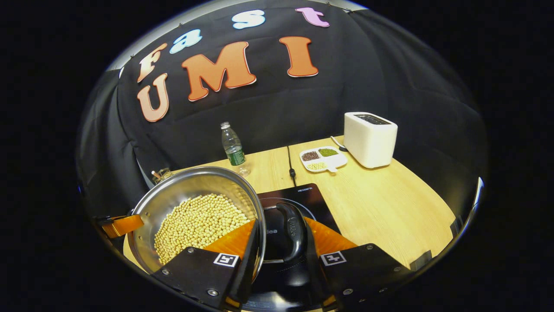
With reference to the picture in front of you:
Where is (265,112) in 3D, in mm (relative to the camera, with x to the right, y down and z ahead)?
(-57, -240, 596)

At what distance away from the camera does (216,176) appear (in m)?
0.210

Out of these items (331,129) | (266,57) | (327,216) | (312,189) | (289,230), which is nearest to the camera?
(289,230)

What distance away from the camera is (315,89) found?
1.805 feet

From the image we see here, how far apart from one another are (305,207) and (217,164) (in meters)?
0.501

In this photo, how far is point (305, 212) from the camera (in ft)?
0.957

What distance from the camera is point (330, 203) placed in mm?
311

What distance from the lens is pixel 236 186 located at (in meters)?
0.191

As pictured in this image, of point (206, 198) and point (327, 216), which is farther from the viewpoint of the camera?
point (327, 216)

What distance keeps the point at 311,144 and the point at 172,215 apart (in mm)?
587

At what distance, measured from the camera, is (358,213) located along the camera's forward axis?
0.257 meters

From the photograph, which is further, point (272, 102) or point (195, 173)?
point (272, 102)

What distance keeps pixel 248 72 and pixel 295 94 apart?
0.243 meters

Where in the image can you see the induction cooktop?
(302,195)

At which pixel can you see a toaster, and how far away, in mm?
(370, 139), 313 mm

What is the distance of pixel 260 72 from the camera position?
48.9 centimetres

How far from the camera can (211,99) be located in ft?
1.740

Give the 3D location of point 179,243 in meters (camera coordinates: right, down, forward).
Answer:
(-0.158, 0.153, 0.136)
